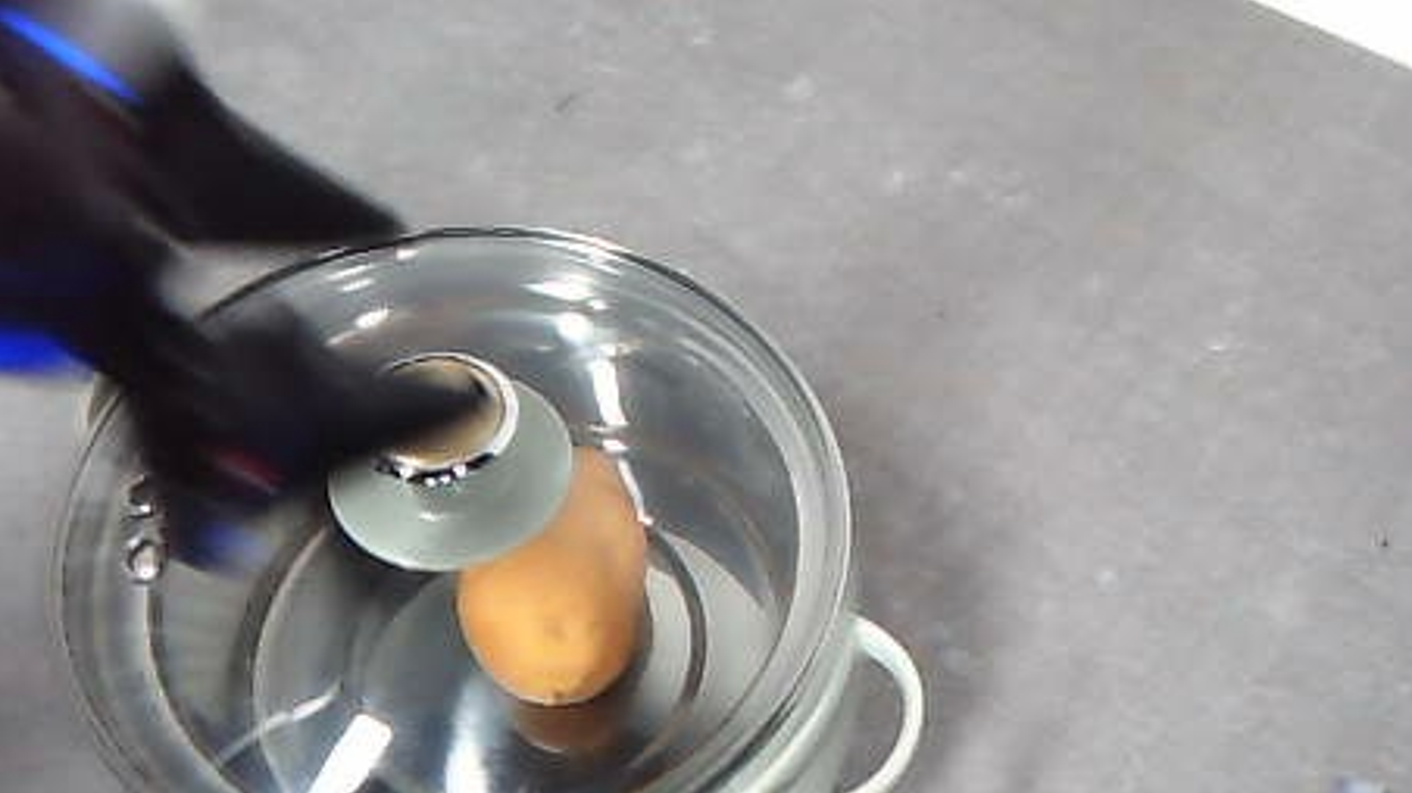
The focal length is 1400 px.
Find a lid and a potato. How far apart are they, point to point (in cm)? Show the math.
Lid: pixel (270, 688), depth: about 51.1 cm
Potato: pixel (548, 610), depth: about 47.3 cm
Offset in the image plane: about 11.3 cm
Depth offset = 51.1 - 47.3 = 3.8 cm
Total distance = sqrt(offset in the image plane^2 + depth offset^2) = sqrt(11.3^2 + 3.8^2) = 11.9 cm
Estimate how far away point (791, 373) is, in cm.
47.8
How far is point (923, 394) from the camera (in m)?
0.64
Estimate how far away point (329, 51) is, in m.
0.74
